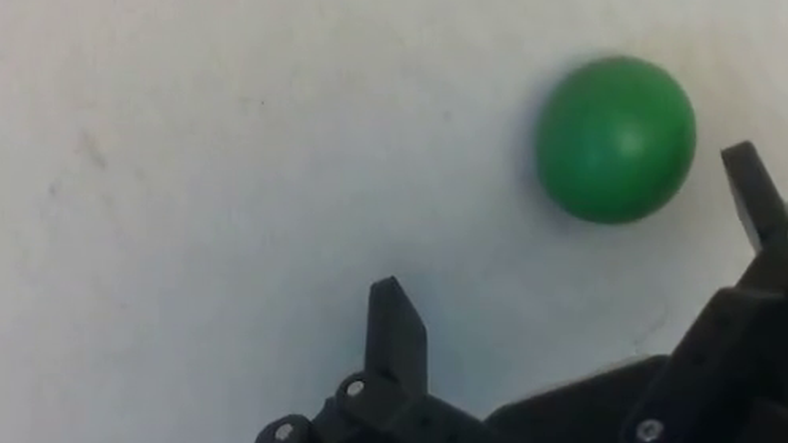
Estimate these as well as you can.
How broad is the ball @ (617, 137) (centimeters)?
Approximately 4.4 cm.
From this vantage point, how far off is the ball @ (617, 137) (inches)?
Approximately 10.1 in.
